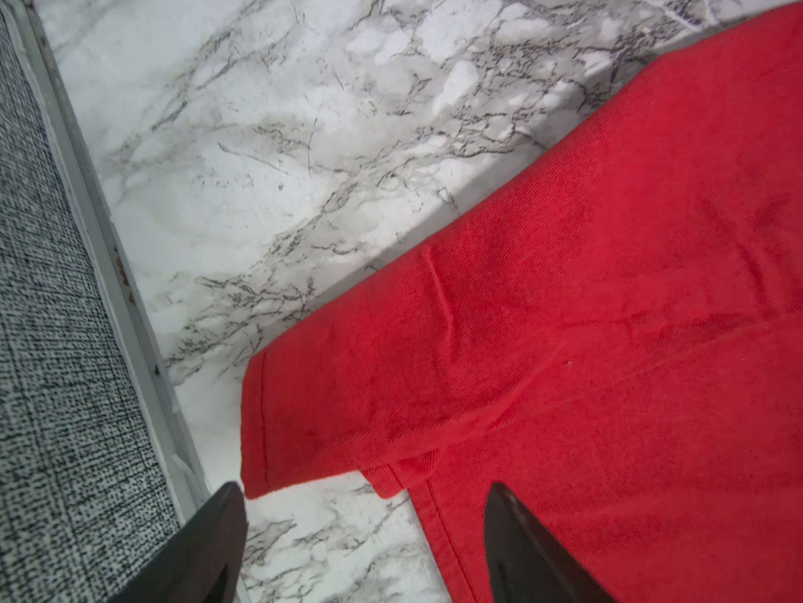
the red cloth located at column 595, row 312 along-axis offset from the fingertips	9.6 cm
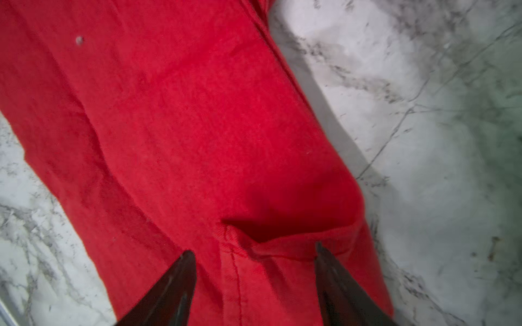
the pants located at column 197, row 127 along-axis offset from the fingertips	6.4 cm
